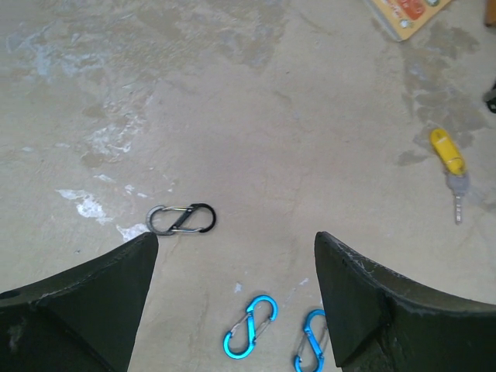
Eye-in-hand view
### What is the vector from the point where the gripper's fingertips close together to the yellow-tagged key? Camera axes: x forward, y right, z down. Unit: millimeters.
(137, 190, -70)

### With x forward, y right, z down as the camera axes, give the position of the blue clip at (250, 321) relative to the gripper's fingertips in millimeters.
(79, 7, 75)

